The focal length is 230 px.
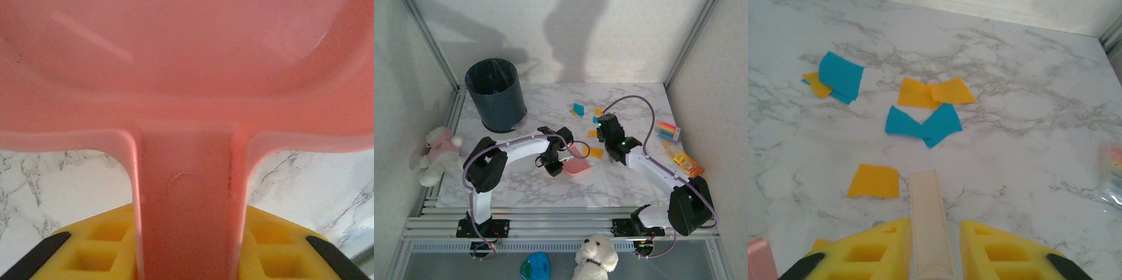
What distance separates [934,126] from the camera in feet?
1.022

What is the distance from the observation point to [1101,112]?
385 millimetres

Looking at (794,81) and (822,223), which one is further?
(794,81)

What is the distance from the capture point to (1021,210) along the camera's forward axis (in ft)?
0.914

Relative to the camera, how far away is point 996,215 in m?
0.271

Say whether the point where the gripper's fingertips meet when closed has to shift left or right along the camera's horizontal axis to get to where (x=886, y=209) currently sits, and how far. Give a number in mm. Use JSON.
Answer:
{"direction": "left", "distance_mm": 53}

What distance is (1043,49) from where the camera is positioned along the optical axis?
0.439m

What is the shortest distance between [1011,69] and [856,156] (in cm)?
29.1

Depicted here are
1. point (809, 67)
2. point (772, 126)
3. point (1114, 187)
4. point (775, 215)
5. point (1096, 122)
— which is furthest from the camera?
point (1096, 122)

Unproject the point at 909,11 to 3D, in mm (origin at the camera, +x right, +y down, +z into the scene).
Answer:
(-46, -241, 420)

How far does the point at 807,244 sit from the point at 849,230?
4.0cm

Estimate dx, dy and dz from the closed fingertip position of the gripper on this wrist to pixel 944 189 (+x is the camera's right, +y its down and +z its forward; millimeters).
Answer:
(11, 20, 181)

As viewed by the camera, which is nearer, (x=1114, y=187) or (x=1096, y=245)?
(x=1096, y=245)

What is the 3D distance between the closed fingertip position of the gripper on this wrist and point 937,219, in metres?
0.007

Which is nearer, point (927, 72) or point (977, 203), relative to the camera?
point (977, 203)

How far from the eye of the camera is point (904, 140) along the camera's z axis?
295 millimetres

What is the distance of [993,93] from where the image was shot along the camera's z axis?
361mm

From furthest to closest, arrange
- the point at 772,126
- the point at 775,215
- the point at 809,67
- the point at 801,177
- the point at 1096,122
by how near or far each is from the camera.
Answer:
the point at 1096,122 → the point at 809,67 → the point at 772,126 → the point at 801,177 → the point at 775,215

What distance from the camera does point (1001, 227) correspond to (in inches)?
10.42

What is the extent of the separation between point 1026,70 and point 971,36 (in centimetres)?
11.7

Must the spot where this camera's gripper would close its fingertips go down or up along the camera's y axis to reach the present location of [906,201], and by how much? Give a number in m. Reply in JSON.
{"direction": "down", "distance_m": 0.031}

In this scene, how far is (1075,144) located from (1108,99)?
139 mm

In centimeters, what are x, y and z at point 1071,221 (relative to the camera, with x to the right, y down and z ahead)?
(16.9, 9.9, 28.3)

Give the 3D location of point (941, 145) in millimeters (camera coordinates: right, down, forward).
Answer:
(8, 4, 301)

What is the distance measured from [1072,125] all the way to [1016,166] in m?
0.133

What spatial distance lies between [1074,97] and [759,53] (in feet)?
1.617

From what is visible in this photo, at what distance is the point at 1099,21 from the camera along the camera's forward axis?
1.509 feet
